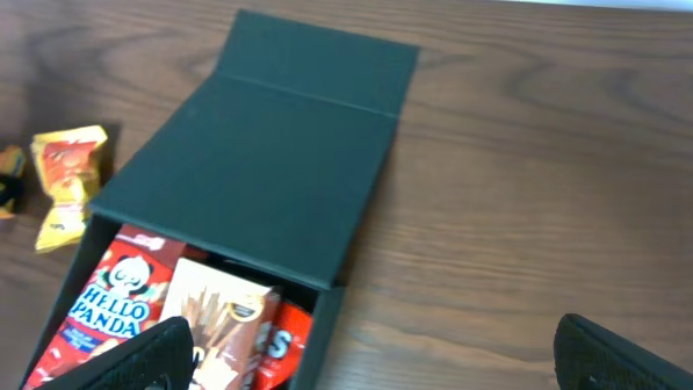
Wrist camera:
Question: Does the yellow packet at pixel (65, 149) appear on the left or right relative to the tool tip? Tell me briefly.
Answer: Left.

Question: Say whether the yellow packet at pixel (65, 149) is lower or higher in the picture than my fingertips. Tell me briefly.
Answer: In the picture, the yellow packet at pixel (65, 149) appears higher than the fingertips.

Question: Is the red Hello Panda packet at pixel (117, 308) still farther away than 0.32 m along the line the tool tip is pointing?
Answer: nope

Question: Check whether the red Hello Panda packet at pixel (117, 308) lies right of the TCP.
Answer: nope

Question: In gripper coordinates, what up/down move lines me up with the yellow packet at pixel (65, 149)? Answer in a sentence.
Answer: For the arm to point straight at the yellow packet at pixel (65, 149), its up/down shift in the end effector's frame is 0.027 m down.

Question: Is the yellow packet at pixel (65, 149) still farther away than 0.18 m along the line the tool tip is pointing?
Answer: yep

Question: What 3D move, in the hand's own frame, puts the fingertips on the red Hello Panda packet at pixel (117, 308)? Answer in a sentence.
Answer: Shift 0.186 m to the left, 0.111 m down and 0.147 m forward.

